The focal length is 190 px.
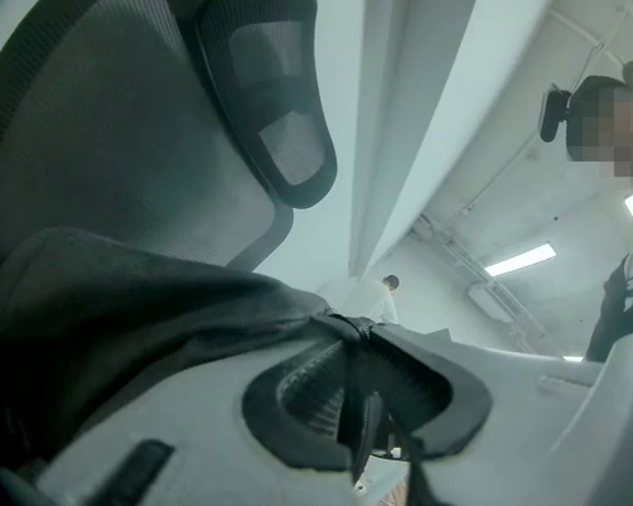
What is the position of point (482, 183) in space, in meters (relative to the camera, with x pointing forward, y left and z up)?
(1.784, -2.109, 0.887)

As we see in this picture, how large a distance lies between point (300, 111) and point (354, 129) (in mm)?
305

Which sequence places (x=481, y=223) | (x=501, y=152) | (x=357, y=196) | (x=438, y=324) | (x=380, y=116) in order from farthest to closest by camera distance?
(x=438, y=324)
(x=481, y=223)
(x=501, y=152)
(x=357, y=196)
(x=380, y=116)

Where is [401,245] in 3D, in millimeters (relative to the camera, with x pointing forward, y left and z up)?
(3662, -1750, 144)

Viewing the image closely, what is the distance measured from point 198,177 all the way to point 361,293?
6.082ft

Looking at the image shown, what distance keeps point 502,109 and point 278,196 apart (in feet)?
7.61

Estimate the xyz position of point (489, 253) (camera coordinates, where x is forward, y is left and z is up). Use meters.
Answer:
(2.408, -2.890, -0.048)

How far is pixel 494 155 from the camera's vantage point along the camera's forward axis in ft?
4.63

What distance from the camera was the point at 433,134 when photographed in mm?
522

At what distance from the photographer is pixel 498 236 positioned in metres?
2.09

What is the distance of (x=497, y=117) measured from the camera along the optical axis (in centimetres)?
110.5

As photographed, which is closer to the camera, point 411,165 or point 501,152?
point 411,165

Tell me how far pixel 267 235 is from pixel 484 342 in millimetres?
4482

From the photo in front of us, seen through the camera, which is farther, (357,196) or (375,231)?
(375,231)

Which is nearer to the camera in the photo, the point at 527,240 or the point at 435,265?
the point at 527,240

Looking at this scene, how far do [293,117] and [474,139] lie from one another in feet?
7.88

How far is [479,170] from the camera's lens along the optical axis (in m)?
1.70

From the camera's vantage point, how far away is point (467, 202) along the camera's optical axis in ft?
7.17

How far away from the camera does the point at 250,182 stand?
1.114 feet

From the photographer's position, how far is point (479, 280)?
2767 mm

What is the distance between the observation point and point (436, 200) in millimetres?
2649

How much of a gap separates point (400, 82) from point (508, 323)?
14.933 ft

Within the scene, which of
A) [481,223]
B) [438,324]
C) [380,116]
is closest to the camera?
[380,116]
